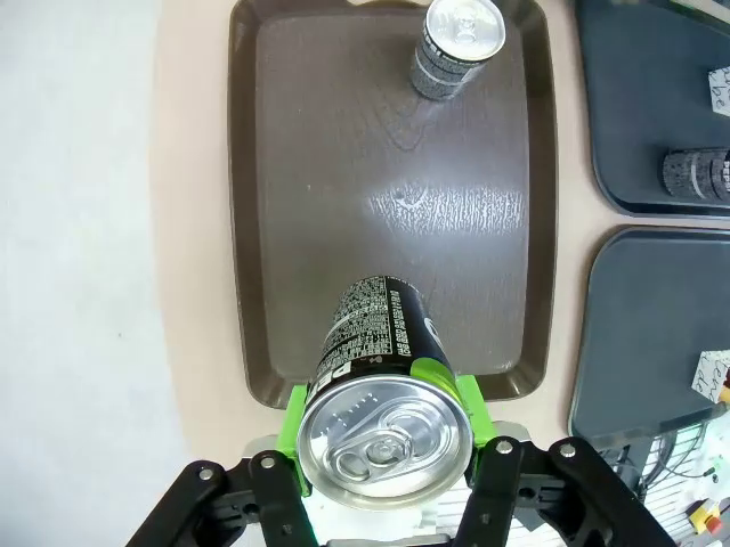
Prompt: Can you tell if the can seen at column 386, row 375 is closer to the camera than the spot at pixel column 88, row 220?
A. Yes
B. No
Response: A. Yes

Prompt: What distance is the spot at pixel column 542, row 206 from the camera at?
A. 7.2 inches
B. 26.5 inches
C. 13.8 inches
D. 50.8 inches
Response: C. 13.8 inches

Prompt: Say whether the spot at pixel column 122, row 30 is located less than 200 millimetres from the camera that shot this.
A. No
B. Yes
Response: A. No

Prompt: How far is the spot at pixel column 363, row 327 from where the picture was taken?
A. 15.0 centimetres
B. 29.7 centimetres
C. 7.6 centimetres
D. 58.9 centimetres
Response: A. 15.0 centimetres

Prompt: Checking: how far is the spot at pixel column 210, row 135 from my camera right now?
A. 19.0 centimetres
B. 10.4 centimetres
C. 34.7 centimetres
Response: C. 34.7 centimetres

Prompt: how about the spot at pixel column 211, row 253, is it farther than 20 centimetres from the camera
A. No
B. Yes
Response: B. Yes

